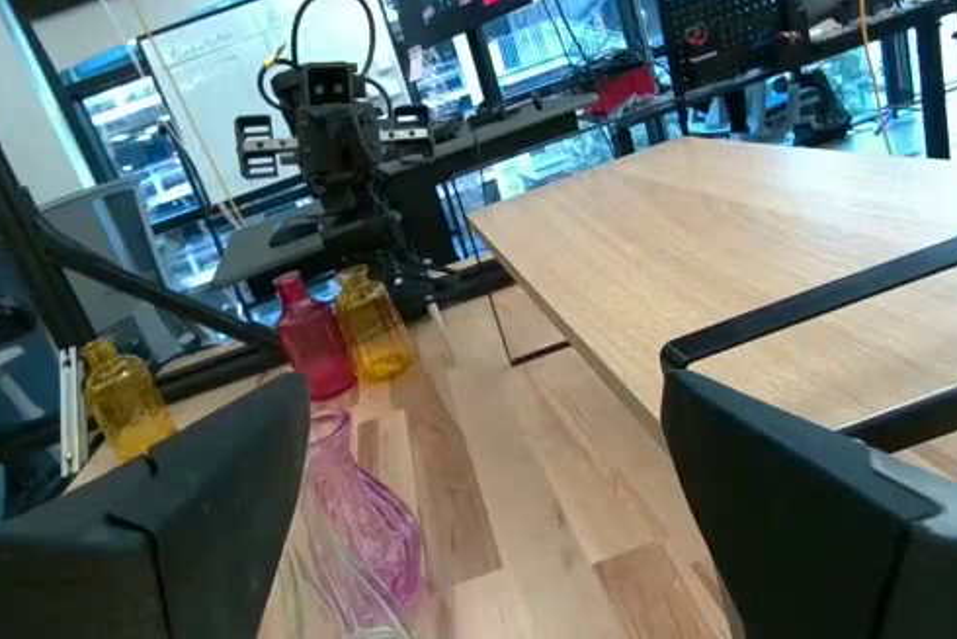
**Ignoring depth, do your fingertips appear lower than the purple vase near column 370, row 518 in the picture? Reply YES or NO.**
NO.

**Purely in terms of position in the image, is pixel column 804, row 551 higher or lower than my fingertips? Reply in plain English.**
Pixel column 804, row 551 is lower in the image.

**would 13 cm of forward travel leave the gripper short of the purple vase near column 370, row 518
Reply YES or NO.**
YES

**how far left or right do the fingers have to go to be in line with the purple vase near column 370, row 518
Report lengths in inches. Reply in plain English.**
The lateral move that lines the hand up with the purple vase near column 370, row 518 is 2.1 in left.

